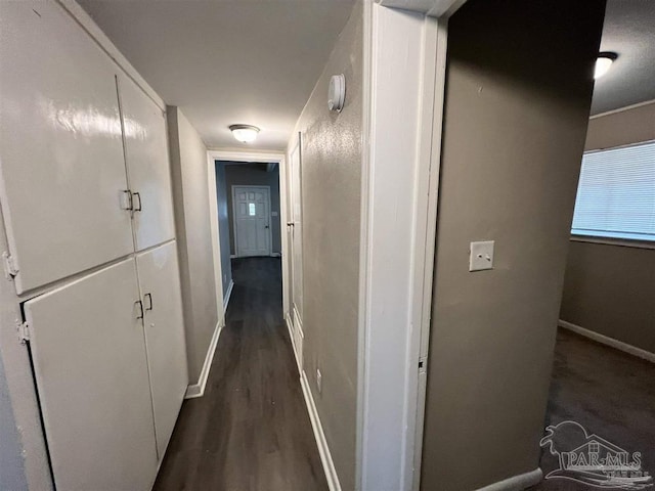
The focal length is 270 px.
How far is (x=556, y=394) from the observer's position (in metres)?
2.04

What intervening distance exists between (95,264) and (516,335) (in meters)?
1.71

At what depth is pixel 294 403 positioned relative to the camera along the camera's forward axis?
1968mm

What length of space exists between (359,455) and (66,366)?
3.26ft

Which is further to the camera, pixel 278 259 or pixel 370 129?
pixel 278 259

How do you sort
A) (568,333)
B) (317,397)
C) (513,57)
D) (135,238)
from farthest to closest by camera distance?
1. (568,333)
2. (317,397)
3. (135,238)
4. (513,57)

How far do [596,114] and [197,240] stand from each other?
4.07 metres

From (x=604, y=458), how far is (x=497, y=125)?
200 centimetres

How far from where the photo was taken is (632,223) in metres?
2.55

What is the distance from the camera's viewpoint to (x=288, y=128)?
7.48 feet

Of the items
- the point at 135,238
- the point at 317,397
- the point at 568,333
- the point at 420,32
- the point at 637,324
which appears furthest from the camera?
the point at 568,333

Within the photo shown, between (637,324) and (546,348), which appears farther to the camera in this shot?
(637,324)

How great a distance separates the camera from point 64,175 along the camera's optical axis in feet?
2.63

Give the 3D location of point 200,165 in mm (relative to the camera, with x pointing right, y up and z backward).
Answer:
(-1212, 764, -2541)

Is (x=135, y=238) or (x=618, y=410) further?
(x=618, y=410)

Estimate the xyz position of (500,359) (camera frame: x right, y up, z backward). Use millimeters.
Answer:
(773, -509, -1190)

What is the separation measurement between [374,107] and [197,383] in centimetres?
226

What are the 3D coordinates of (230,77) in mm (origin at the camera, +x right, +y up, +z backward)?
(-498, 867, -1376)

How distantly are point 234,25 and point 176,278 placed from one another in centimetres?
150

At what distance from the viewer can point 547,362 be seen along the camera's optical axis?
127cm

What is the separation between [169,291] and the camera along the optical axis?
65.3 inches

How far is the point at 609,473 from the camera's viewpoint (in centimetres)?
146

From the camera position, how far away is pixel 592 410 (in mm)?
1871
